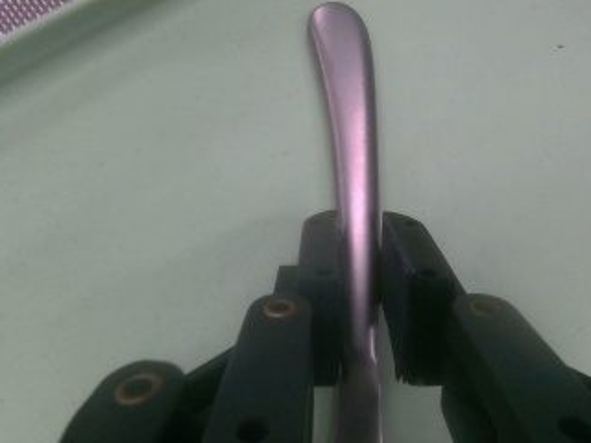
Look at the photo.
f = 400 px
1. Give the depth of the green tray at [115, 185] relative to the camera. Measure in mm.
approximately 113 millimetres
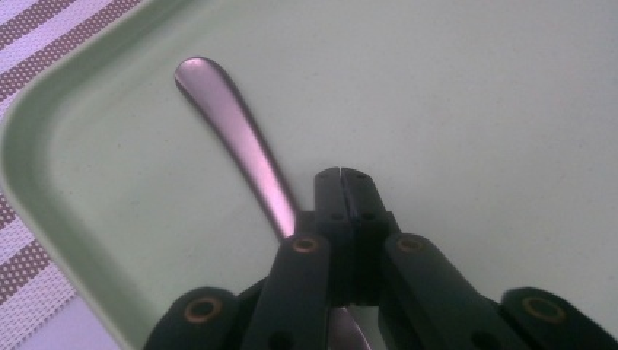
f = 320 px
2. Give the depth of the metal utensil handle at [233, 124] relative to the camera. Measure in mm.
approximately 121 millimetres
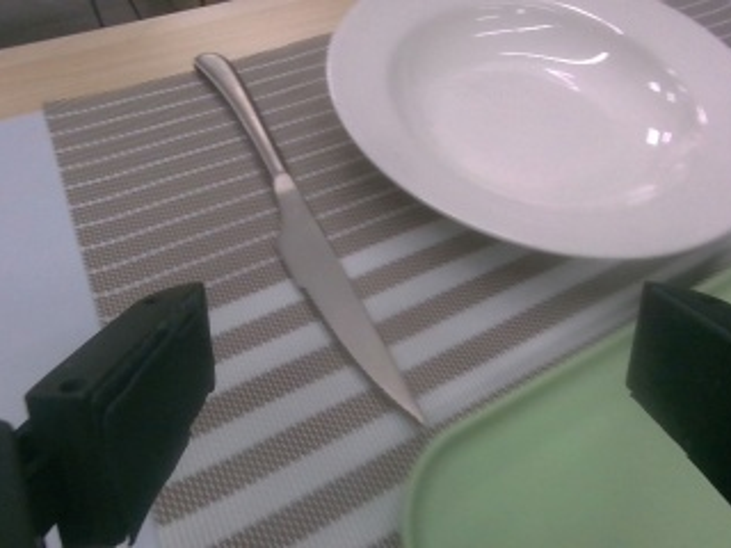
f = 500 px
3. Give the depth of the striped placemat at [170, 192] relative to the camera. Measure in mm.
approximately 227 millimetres
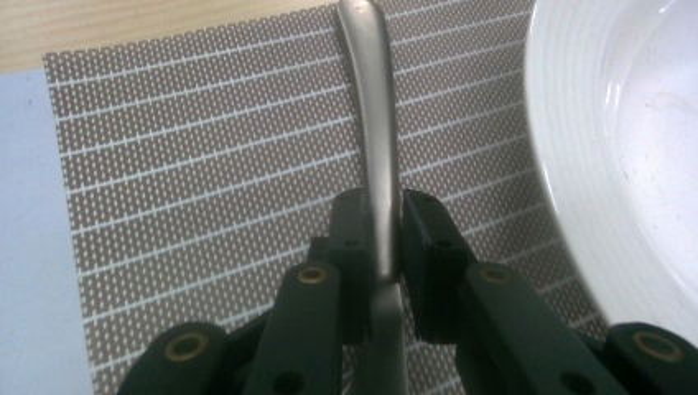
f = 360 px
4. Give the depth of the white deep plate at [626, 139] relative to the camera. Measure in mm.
approximately 120 millimetres
